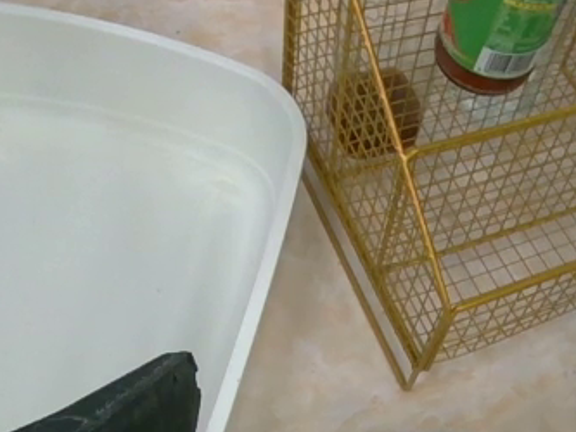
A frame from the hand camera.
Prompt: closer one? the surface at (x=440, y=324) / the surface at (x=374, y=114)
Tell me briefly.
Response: The surface at (x=440, y=324) is closer.

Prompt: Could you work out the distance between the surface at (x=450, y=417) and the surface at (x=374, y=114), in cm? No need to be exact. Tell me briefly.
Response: My estimate is 19 centimetres.

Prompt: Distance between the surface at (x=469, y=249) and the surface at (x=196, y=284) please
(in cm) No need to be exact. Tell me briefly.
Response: My estimate is 19 centimetres.

